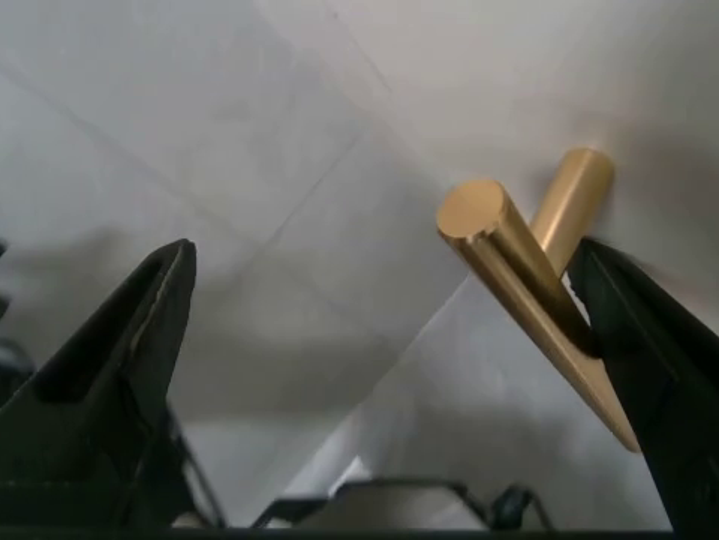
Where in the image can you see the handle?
[528, 278]

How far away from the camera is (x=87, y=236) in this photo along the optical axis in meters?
0.529

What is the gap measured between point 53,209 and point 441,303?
0.615m

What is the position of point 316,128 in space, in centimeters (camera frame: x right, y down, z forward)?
(-5.2, -17.3, 59.4)

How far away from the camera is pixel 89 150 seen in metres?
0.483

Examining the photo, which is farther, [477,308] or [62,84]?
[477,308]

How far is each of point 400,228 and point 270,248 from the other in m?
0.204

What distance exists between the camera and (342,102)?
1.934 feet

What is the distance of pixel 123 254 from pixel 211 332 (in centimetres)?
17.5

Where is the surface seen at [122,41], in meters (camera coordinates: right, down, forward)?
(-0.220, -0.212, 0.443)

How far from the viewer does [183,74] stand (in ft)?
1.589

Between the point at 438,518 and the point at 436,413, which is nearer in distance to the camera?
the point at 438,518

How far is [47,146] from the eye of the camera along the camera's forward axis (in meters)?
0.463

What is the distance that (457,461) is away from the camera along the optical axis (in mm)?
761

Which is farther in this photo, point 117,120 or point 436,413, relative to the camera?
point 436,413

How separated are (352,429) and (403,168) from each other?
1.639 ft

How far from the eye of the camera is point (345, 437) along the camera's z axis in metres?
0.911

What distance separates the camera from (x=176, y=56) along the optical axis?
472 mm
